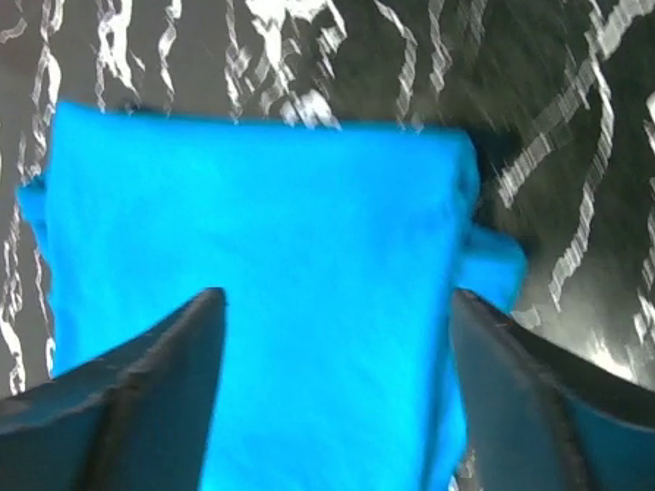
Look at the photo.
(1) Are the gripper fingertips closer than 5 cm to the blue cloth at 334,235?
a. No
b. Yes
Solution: a.
